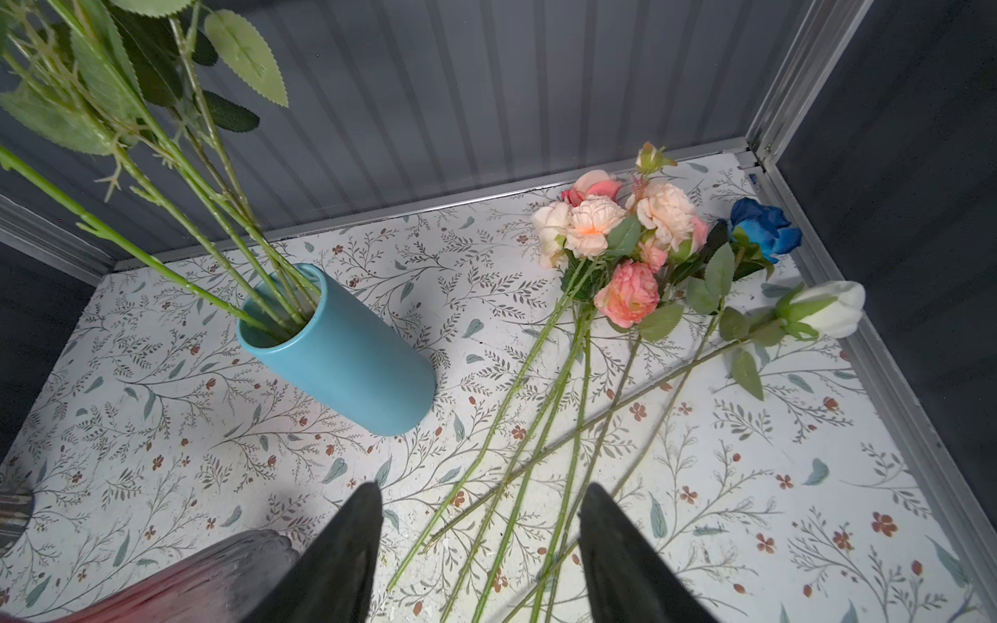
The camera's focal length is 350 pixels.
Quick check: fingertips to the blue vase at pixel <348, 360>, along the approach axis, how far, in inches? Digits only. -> 6.3
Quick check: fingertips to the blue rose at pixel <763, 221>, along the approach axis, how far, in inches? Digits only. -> 12.2
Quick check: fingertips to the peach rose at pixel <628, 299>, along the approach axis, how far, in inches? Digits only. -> 10.8
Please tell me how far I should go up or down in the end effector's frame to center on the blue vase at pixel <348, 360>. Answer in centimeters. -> 6.7 down
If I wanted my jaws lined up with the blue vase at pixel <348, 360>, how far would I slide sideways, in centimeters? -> 10.6 to the left
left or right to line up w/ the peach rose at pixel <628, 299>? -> right
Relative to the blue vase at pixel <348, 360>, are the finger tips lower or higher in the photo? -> lower
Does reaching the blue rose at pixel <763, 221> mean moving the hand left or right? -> right
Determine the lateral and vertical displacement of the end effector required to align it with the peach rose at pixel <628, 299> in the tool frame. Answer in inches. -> 6.0 to the right / 2.9 down
